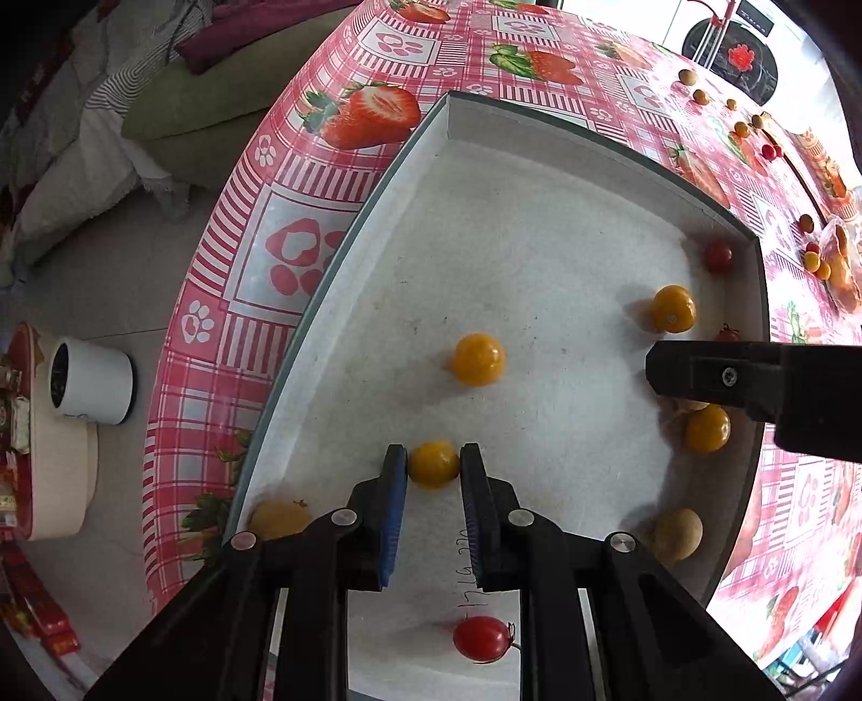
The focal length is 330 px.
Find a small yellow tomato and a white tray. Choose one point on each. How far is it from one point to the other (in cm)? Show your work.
Small yellow tomato: pixel (432, 464), depth ≈ 11.6 cm
White tray: pixel (539, 227), depth ≈ 15.5 cm
Offset across the image ≈ 12.0 cm
Depth offset = 15.5 − 11.6 = 3.9 cm
Straight-line distance = √(offset across the image² + depth offset²) = √(12.0² + 3.9²) = 12.6 cm
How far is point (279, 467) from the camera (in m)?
0.130
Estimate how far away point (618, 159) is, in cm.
13.9
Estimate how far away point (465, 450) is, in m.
0.117
